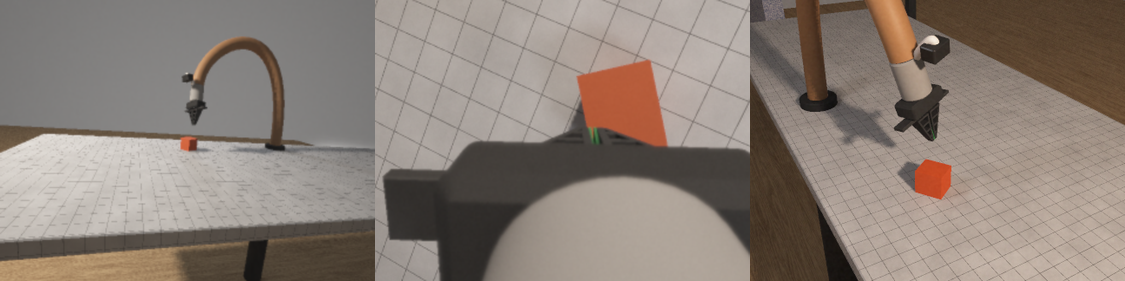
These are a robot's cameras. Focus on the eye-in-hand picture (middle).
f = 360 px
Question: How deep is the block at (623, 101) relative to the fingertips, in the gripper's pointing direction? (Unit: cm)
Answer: The block at (623, 101) is 5.1 cm ahead.

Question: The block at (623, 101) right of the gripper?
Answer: Yep

